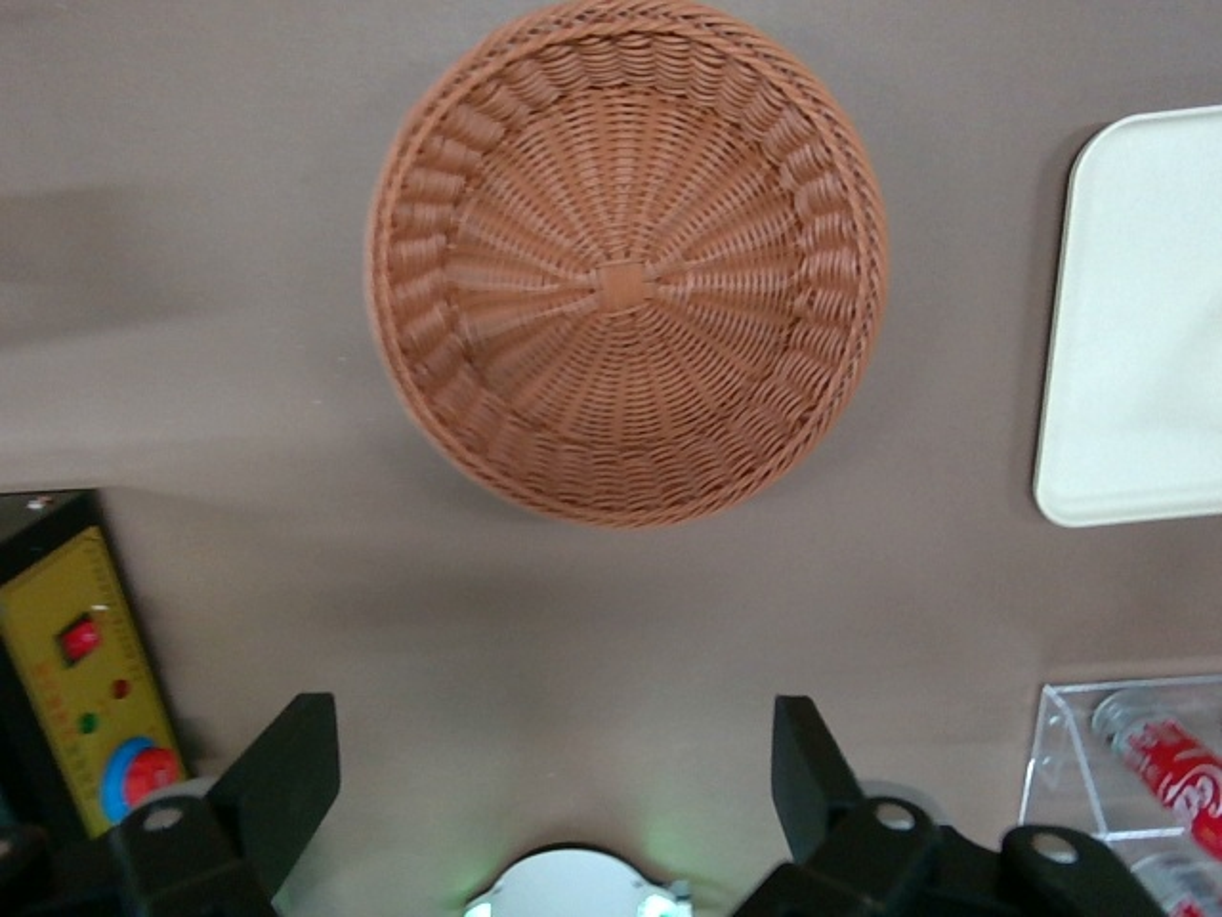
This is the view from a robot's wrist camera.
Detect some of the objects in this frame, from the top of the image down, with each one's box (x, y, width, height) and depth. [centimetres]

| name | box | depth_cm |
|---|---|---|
| round wicker basket | [369, 0, 517, 527] | 45.1 |
| white rectangular tray | [1035, 107, 187, 418] | 50.1 |
| yellow black control box | [0, 491, 185, 351] | 49.4 |
| clear plastic container | [1020, 676, 202, 189] | 62.1 |
| red Coca-Cola bottle | [1092, 690, 130, 170] | 51.3 |

